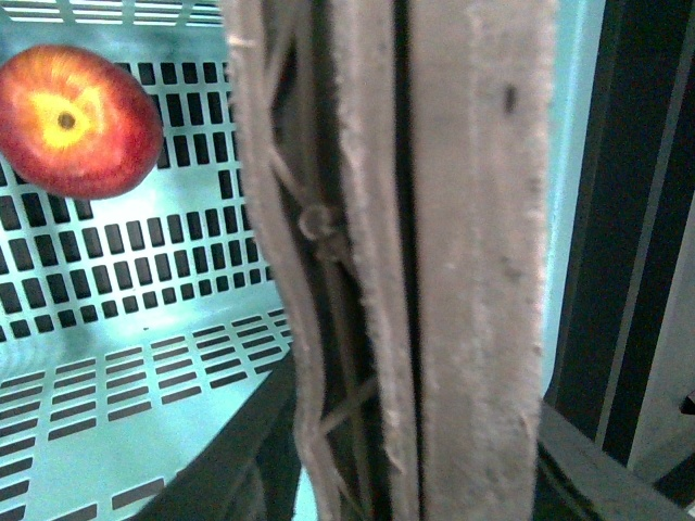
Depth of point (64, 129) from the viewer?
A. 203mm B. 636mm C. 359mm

A

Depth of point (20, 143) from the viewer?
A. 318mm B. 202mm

B

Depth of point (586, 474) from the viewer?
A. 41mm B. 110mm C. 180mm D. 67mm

D

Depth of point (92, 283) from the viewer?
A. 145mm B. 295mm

B

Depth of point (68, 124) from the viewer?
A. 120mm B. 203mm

B

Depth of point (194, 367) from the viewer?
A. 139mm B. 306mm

B

